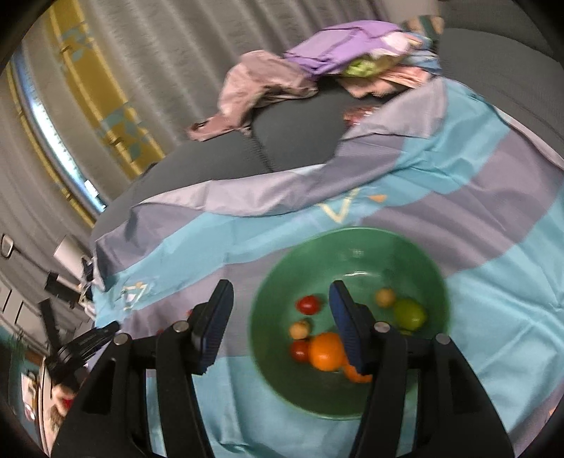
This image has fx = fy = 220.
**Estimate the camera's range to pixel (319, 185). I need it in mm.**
Approximately 411 millimeters

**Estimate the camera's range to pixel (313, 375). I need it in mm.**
Approximately 207 millimeters

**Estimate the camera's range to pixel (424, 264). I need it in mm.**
Approximately 187 millimeters

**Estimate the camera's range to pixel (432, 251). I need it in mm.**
Approximately 256 millimeters

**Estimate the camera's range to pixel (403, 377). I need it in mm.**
Approximately 48 millimeters

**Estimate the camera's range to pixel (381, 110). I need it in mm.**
Approximately 381 millimeters

